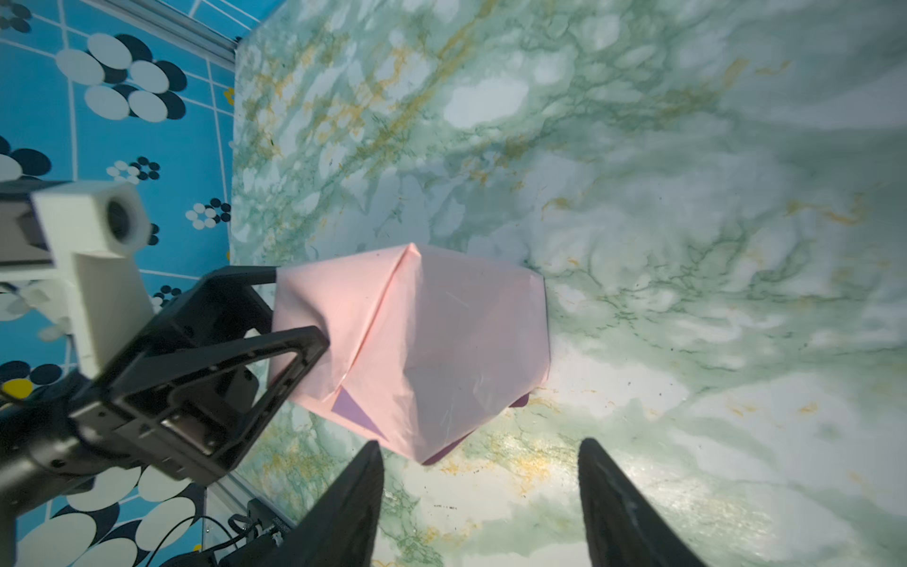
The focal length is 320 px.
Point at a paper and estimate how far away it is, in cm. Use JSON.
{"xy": [432, 320], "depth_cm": 14.7}
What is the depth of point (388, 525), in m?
0.326
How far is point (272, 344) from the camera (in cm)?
16.0
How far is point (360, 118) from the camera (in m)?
0.368
